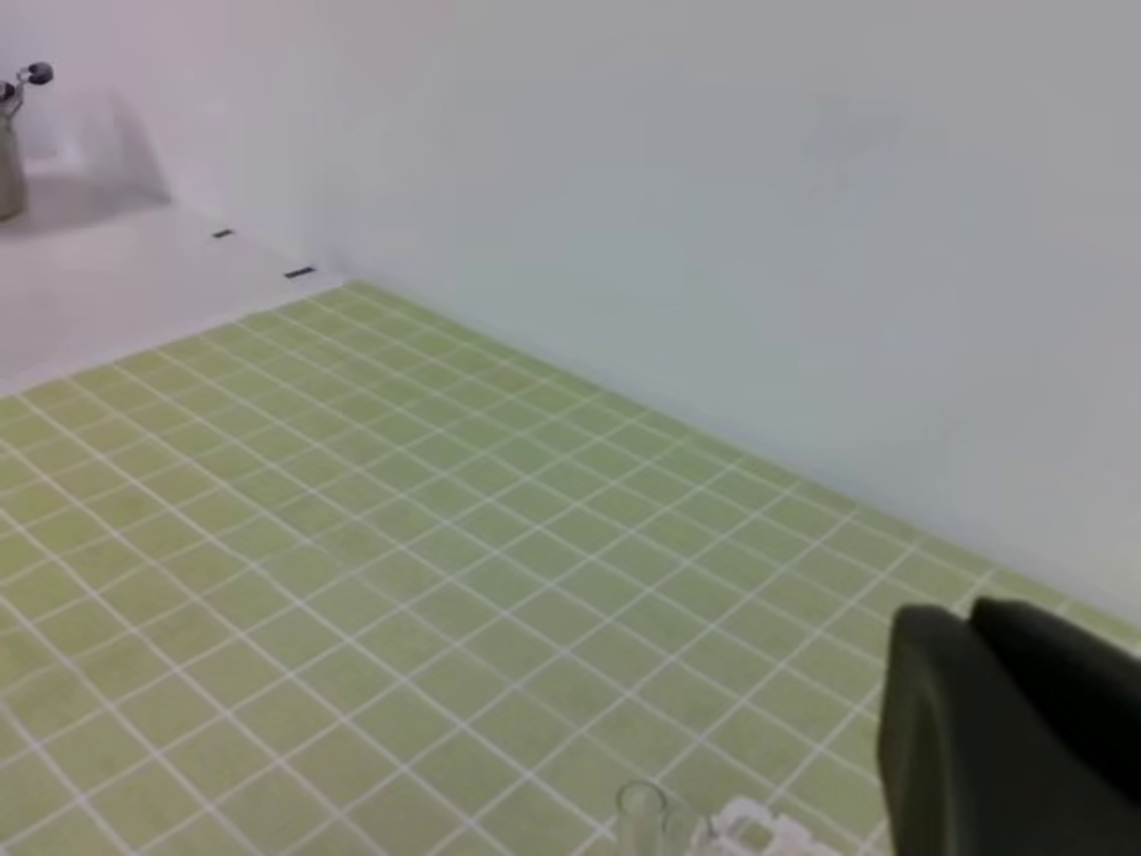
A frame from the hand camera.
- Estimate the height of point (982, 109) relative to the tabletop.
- It's 268 mm up.
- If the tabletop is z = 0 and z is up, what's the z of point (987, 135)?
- Its height is 254 mm.
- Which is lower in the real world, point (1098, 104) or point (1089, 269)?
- It's point (1089, 269).
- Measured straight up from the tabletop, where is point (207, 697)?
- Its height is 0 mm.
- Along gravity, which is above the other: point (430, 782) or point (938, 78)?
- It's point (938, 78).
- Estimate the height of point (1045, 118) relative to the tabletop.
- It's 270 mm up.
